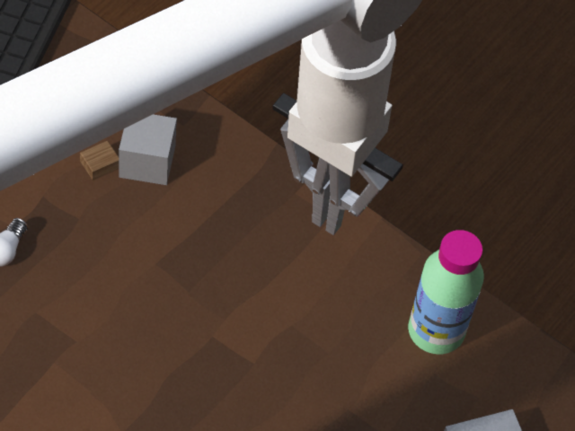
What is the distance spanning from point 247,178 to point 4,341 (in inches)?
9.49

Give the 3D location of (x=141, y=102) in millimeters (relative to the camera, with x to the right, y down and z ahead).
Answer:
(-71, -55, 862)

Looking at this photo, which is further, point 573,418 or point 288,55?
point 288,55

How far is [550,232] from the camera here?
2.391m

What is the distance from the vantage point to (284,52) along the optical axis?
2.521 metres

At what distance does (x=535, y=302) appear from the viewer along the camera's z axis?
7.644 ft

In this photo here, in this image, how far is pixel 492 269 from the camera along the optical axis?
2352 millimetres

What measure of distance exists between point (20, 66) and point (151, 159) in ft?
0.492

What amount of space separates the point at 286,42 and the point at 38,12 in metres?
0.612

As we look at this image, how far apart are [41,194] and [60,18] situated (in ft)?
0.573

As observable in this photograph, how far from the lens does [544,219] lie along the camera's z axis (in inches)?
94.54

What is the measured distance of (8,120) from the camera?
2.672 feet

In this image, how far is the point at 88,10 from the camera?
5.002ft

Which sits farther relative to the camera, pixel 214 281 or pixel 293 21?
pixel 214 281

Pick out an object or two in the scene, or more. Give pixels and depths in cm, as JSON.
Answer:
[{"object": "cube", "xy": [147, 150], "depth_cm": 140.4}, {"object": "bottle", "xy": [447, 294], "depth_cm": 129.7}]

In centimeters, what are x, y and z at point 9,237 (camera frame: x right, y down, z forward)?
(-21.4, 1.7, 137.2)

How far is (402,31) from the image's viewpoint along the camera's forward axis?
2557 millimetres
